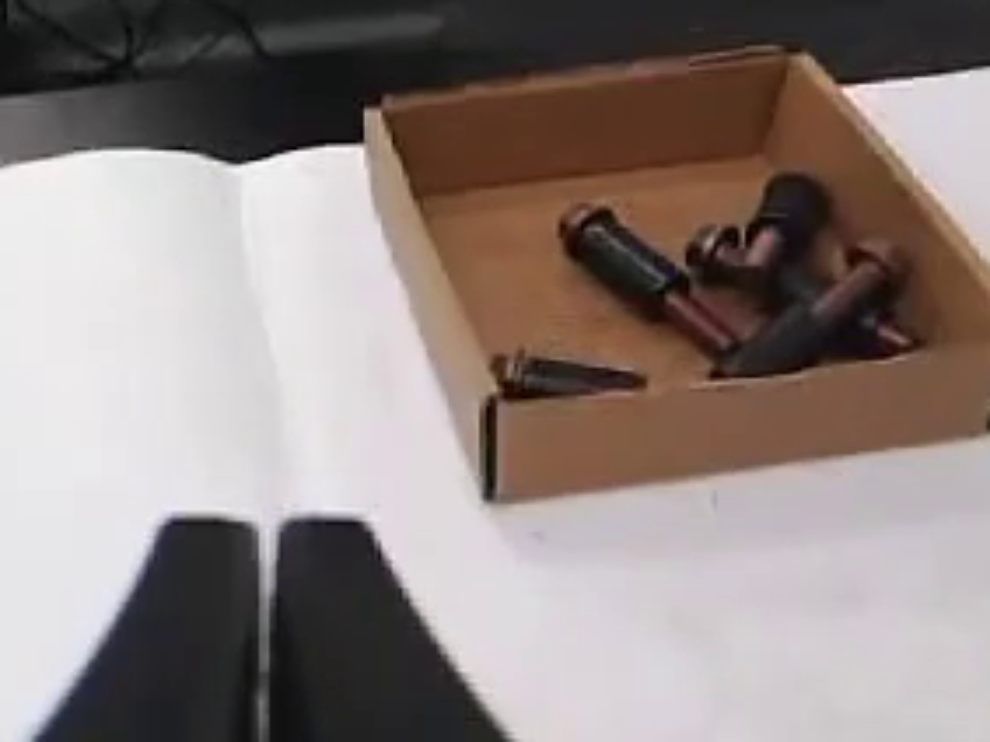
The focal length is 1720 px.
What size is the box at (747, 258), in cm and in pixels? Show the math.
Physical size: about 15.6 cm
Opposite edges: (413, 305), (957, 229)
Size in pixels = sqrt((957 - 413)^2 + (305 - 229)^2) = 549 px
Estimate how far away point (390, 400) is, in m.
0.507
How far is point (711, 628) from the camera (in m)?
0.432
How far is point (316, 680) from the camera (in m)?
0.092
